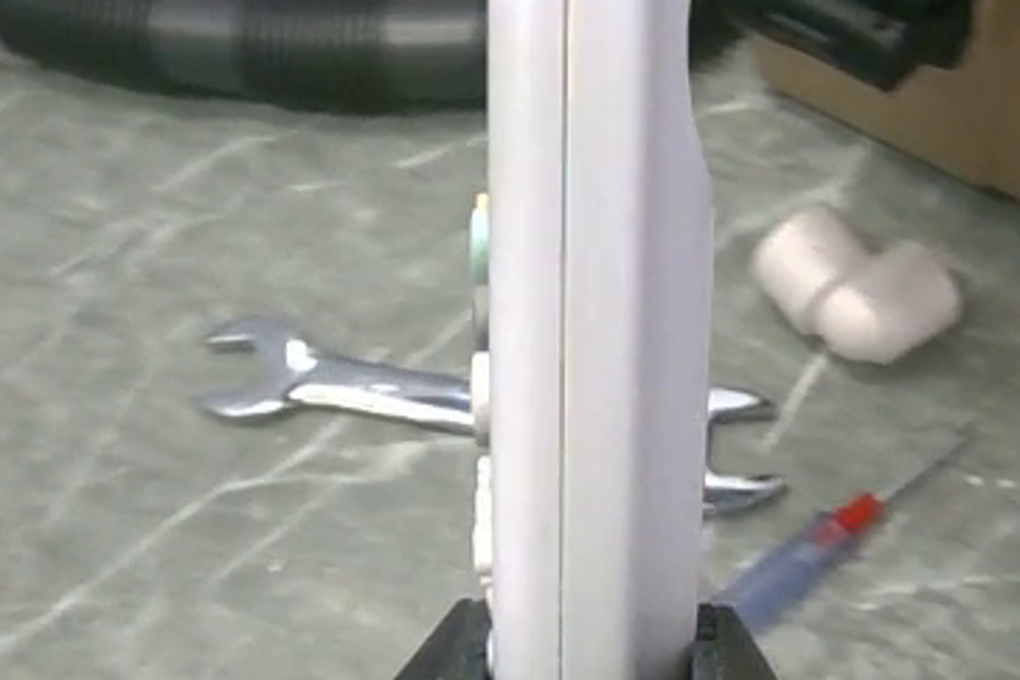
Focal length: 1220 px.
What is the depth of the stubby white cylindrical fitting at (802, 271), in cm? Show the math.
True size: about 3.5 cm
Endpoints: (774, 300), (846, 228)
Size in pixels = sqrt((846 - 774)^2 + (300 - 228)^2) = 102 px
Depth = focal length * true size / size in pixels = 1220 * 3.5 / 102 = 41.9 cm
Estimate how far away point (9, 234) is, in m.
0.509
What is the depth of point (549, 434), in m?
0.109
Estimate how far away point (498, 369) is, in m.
0.109
